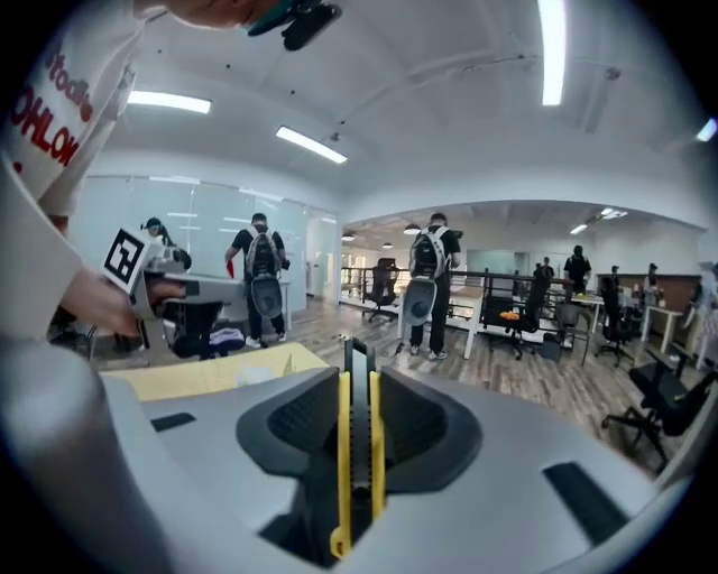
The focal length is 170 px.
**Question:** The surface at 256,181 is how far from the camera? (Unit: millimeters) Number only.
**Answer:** 2664

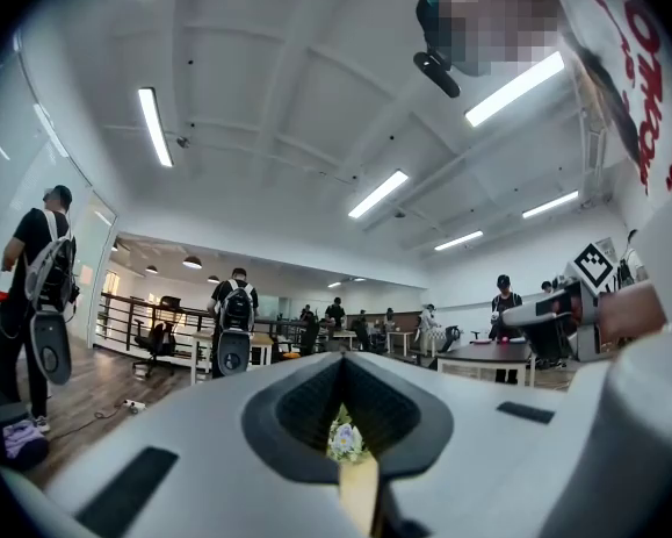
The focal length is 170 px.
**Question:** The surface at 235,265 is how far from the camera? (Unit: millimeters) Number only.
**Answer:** 5769

